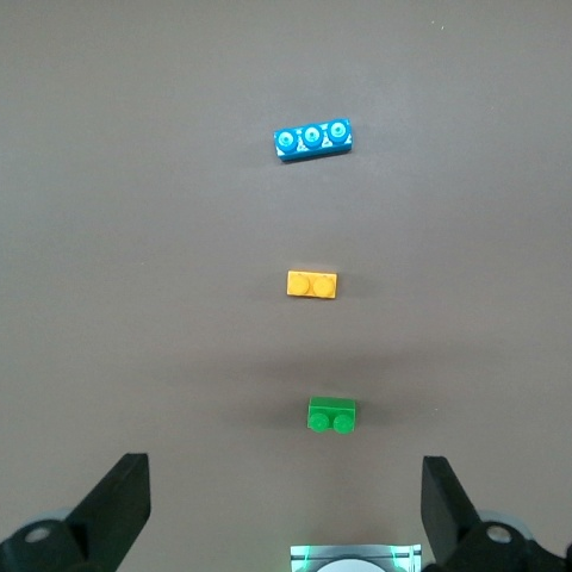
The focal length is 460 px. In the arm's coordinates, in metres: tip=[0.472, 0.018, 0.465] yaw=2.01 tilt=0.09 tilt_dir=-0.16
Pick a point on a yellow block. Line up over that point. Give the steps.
Yellow block: pixel (315, 285)
Going straight down, the gripper lands at: (327, 283)
Gap right in the picture ≈ -0.016 m
Gap up in the picture ≈ -0.003 m
Picture right, in the arm's axes = (cos(yaw), sin(yaw)) = (cos(2.01), sin(2.01)) = (-0.425, 0.905)
Picture up, in the arm's axes = (-sin(yaw), cos(yaw)) = (-0.905, -0.425)
Move = gap right * picture right + gap up * picture up = -0.016 * (-0.425, 0.905) + (-0.003) * (-0.905, -0.425) = (0.010, -0.013) m
Target = tip + move = (0.472, 0.018) + (0.010, -0.013) = (0.482, 0.005) m
Length of the move = sqrt(0.010^2 + (-0.013)^2) = 0.016 m
Lined up already (within 0.02 m)? 0.016 < 0.02, so yes
